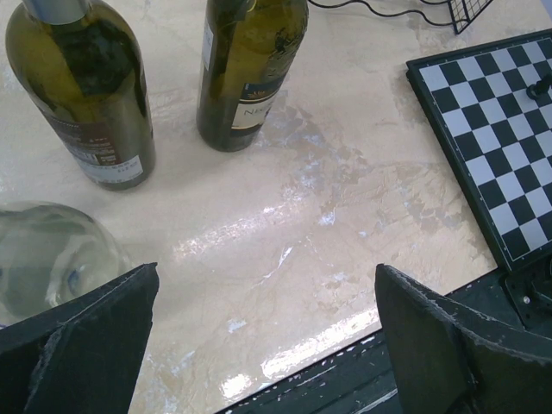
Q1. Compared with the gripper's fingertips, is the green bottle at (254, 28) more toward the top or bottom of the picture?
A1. top

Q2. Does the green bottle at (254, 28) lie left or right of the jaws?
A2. left

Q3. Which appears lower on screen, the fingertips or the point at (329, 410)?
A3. the point at (329, 410)

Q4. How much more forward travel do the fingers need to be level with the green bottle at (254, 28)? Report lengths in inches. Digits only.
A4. 6.8

